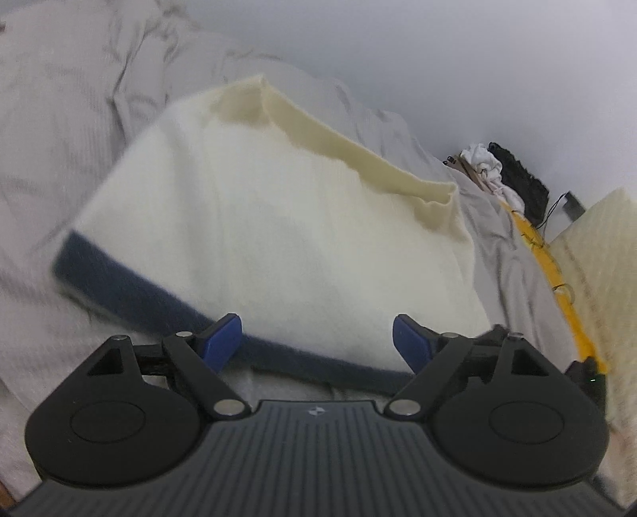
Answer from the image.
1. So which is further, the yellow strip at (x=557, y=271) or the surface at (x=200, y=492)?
The more distant is the yellow strip at (x=557, y=271).
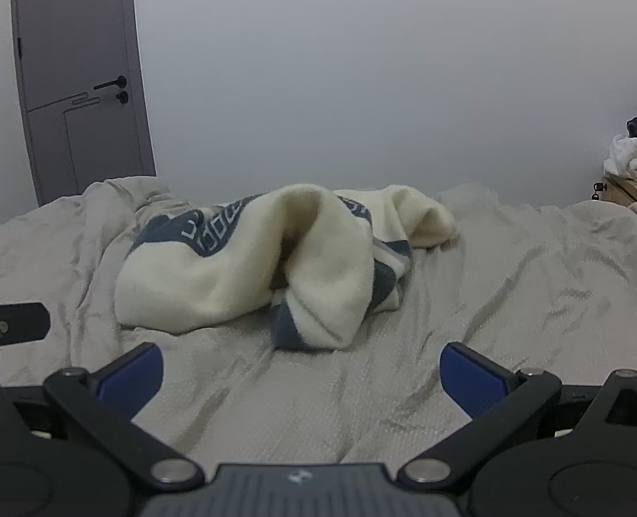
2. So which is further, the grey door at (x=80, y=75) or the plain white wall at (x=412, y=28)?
The more distant is the grey door.
